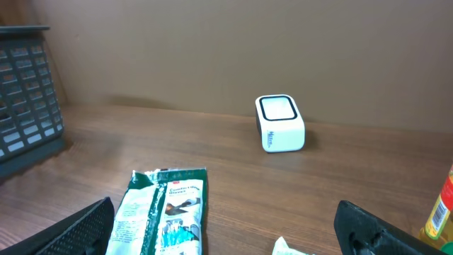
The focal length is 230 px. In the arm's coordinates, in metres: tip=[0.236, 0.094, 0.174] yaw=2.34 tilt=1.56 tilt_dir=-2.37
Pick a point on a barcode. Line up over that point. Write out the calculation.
Barcode: at (441, 211)
Where the gripper would land: below the image
Offset right in the image ≈ 0.217 m
Offset up in the image ≈ 0.108 m
Image right, in the arm's axes = (cos(yaw), sin(yaw)) = (cos(2.34), sin(2.34)) = (-0.696, 0.718)
Image up, in the arm's axes = (-sin(yaw), cos(yaw)) = (-0.718, -0.696)
Move = offset right × image right + offset up × image up = 0.217 × (-0.696, 0.718) + 0.108 × (-0.718, -0.696) = (-0.229, 0.081) m
New position = tip + move = (0.236, 0.094) + (-0.229, 0.081) = (0.007, 0.175) m
Length of the move = √((-0.229)² + 0.081²) = 0.243 m
Already lined up (within 0.02 m)? 0.243 ≥ 0.02, so no
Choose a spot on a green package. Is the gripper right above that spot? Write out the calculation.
Green package: at (159, 218)
Where the gripper would land: below the image
Offset right in the image ≈ -0.102 m
Offset up in the image ≈ 0.162 m
Image right, in the arm's axes = (cos(yaw), sin(yaw)) = (cos(2.34), sin(2.34)) = (-0.696, 0.718)
Image up, in the arm's axes = (-sin(yaw), cos(yaw)) = (-0.718, -0.696)
Move = offset right × image right + offset up × image up = -0.102 × (-0.696, 0.718) + 0.162 × (-0.718, -0.696) = (-0.045, -0.186) m
New position = tip + move = (0.236, 0.094) + (-0.045, -0.186) = (0.191, -0.092) m
Length of the move = √((-0.045)² + (-0.186)²) = 0.191 m
Lined up (within 0.02 m)? 0.191 ≥ 0.02, so no
